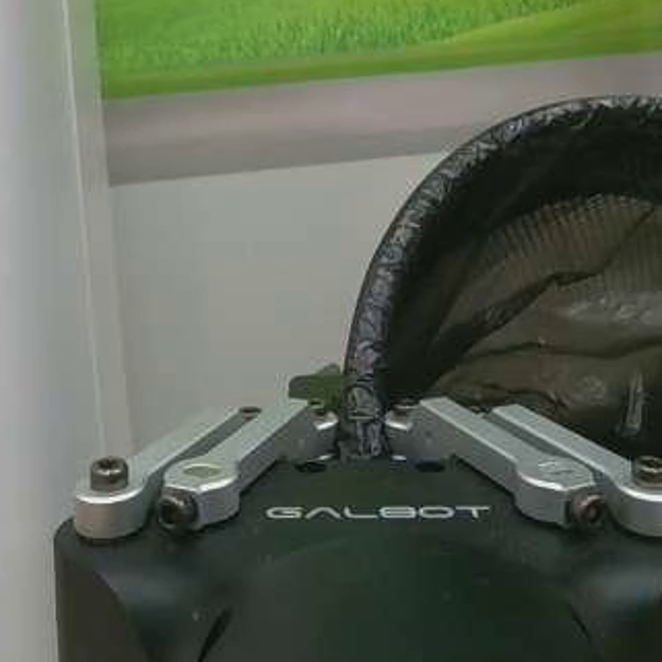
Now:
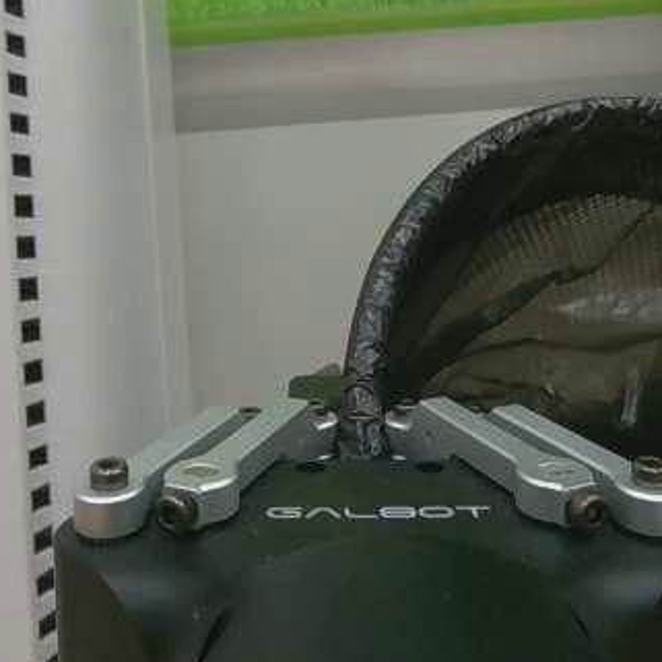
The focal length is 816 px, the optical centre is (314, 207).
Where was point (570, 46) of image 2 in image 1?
[498, 89]
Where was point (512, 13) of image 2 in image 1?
[441, 58]
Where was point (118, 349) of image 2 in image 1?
[57, 422]
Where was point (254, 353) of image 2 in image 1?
[198, 404]
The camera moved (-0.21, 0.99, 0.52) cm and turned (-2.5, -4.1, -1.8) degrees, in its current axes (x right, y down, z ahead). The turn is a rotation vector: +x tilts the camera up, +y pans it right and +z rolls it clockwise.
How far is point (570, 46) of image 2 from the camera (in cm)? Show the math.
Match in image 1: (498, 89)
Lens distortion: small
With the camera's turn undone = (498, 89) rotated by (2.5, 4.1, 1.8) degrees = (566, 57)
Disparity in y = 57 - 46 = 11 px
Pixels from centre = 57 - 207 = -150 px
Depth = (focal length * move down - pixels from centre * move ahead) / disparity = (816 * 0.99 - (-150) * 0.52) / 11 = (807.84 - (-78)) / 11 = 885.84 / 11 = 80.5 cm
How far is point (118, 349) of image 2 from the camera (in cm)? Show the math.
Match in image 1: (57, 422)
Lens distortion: small
With the camera's turn undone = (57, 422) rotated by (2.5, 4.1, 1.8) degrees = (116, 373)
Disparity in y = 373 - 349 = 24 px
Pixels from centre = 373 - 207 = 166 px
Depth = (focal length * move down - pixels from centre * move ahead) / disparity = (816 * 0.99 - 166 * 0.52) / 24 = (807.84 - 86.32) / 24 = 721.52 / 24 = 30.1 cm
